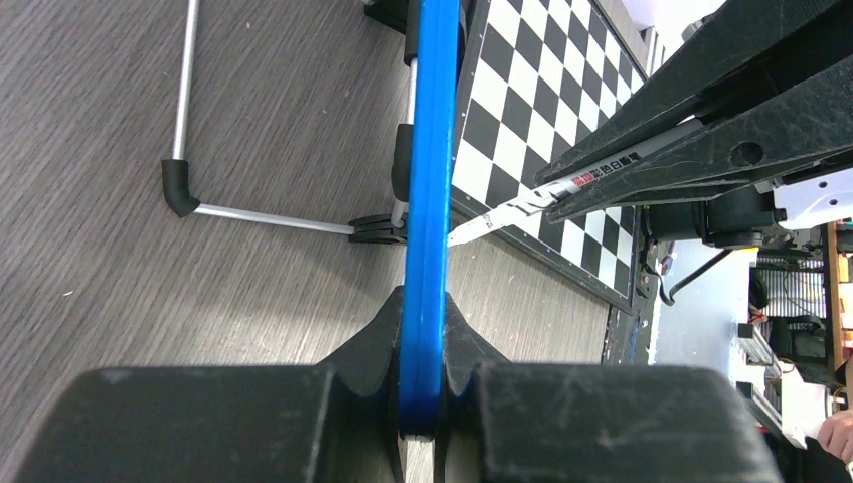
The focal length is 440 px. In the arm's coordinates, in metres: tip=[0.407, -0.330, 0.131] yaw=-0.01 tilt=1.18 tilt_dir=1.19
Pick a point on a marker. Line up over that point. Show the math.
Marker: at (537, 200)
Going straight down, the gripper lands at: (286, 303)
Offset right in the picture ≈ 0.058 m
Offset up in the picture ≈ 0.043 m
Picture right, in the arm's axes = (cos(yaw), sin(yaw)) = (cos(-0.01), sin(-0.01)) = (1.000, -0.010)
Picture up, in the arm's axes = (-sin(yaw), cos(yaw)) = (0.010, 1.000)
Move = offset right · picture right + offset up · picture up = 0.058 · (1.000, -0.010) + 0.043 · (0.010, 1.000) = (0.058, 0.042) m
Target = tip + move = (0.407, -0.330) + (0.058, 0.042) = (0.465, -0.288) m
Length of the move = √(0.058² + 0.042²) = 0.072 m
Lined up already (within 0.02 m)? 0.072 ≥ 0.02, so no
